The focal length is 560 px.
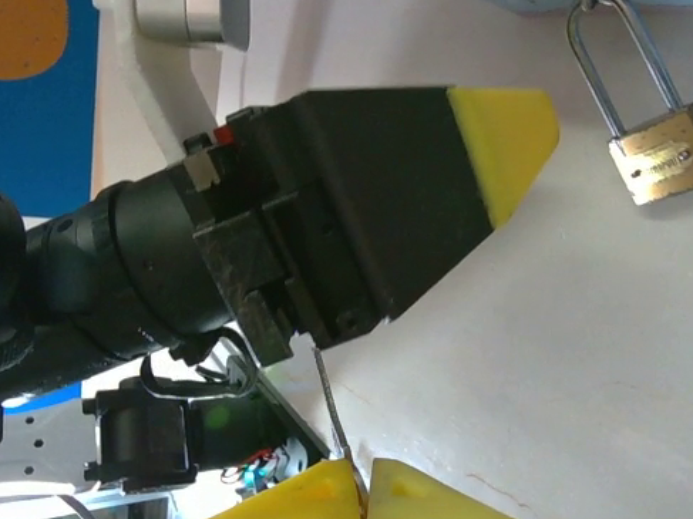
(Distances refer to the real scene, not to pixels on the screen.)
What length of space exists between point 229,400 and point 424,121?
39.3 centimetres

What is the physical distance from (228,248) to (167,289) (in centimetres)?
3.8

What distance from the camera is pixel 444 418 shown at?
0.298m

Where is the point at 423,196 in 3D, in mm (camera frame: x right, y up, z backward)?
(18, 15, -134)

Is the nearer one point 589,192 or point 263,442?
point 589,192

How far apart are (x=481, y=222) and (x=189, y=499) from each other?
0.696 metres

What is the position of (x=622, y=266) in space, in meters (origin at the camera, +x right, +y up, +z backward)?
(0.106, -0.003, -0.211)

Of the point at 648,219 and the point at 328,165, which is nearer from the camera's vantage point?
the point at 328,165

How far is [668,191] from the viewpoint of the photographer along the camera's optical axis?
18.5 centimetres

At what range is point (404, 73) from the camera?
0.344m

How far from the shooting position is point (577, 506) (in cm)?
22.2

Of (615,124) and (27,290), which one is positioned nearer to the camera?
(27,290)

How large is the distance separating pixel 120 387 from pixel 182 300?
29.7cm

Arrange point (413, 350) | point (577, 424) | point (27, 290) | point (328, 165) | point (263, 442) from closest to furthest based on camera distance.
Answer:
point (328, 165) → point (27, 290) → point (577, 424) → point (413, 350) → point (263, 442)

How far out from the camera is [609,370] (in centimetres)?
21.3

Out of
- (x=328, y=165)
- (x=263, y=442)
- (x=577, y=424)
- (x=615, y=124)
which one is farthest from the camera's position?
(x=263, y=442)

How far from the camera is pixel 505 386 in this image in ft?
0.853

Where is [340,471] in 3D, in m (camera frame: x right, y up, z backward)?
(-0.001, -0.033, -0.084)

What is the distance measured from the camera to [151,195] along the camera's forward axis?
0.167m

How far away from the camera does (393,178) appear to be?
0.132 metres

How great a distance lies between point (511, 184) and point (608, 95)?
0.305ft

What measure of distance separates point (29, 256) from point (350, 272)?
0.346 ft

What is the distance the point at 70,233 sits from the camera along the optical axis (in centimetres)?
17.3
